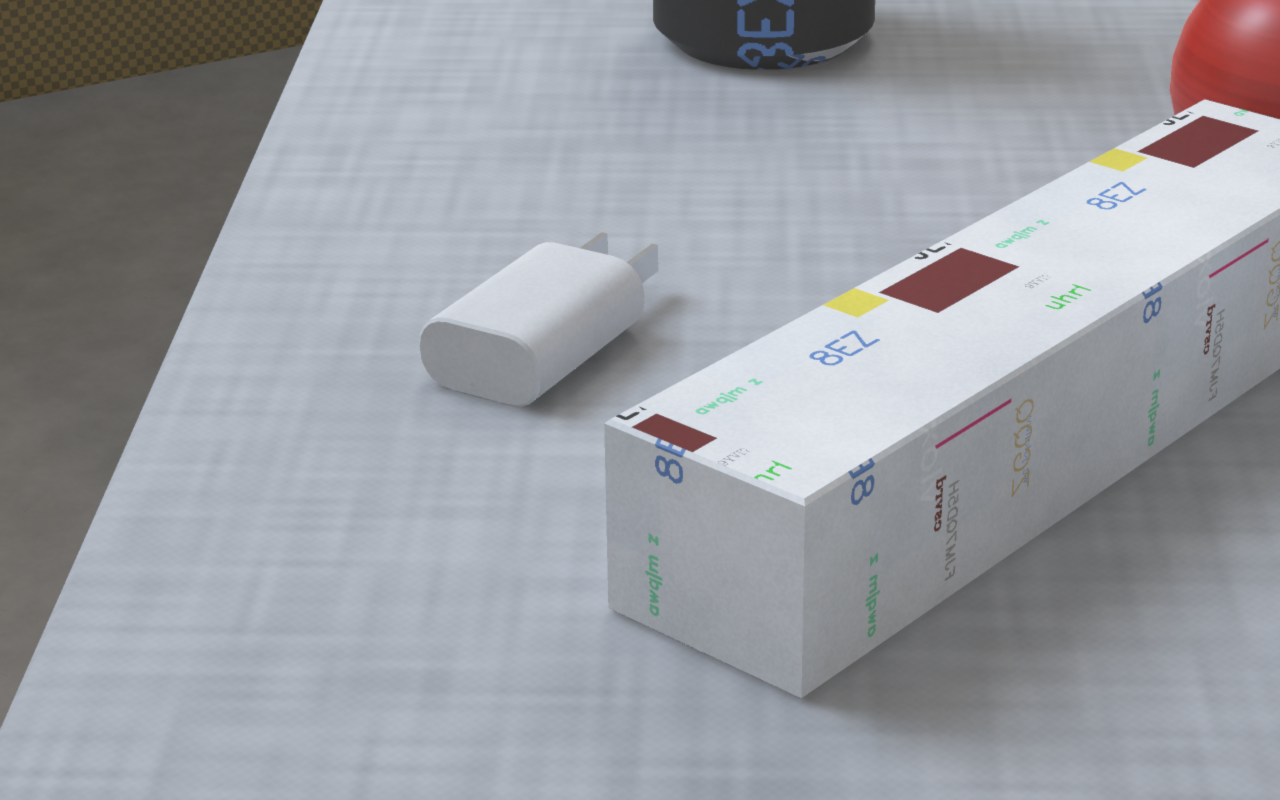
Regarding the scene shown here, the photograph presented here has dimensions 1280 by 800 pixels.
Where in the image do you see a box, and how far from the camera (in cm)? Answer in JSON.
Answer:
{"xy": [949, 405], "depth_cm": 45.1}

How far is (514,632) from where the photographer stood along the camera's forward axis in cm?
46.1

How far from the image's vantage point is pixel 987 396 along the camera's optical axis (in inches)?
17.97

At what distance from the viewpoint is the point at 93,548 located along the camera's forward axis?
1.601 feet

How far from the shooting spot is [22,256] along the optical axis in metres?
2.660

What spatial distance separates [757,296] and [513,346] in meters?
0.073

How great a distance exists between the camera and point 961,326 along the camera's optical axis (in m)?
0.478

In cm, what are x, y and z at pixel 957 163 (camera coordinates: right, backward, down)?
(7.7, -64.3, -5.7)

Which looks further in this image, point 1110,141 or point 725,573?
point 1110,141

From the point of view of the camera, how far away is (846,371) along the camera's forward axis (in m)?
0.463

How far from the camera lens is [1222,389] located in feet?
1.725

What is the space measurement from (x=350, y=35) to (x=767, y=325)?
8.35 inches

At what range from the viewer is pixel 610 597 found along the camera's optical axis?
0.464 metres

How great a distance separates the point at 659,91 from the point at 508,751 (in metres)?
0.294

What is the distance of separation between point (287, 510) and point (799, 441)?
0.111 metres

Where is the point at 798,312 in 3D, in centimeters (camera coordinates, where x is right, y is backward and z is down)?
(3.4, -57.1, -1.9)

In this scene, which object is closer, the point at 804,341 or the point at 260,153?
the point at 804,341

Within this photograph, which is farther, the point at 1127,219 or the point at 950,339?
the point at 1127,219
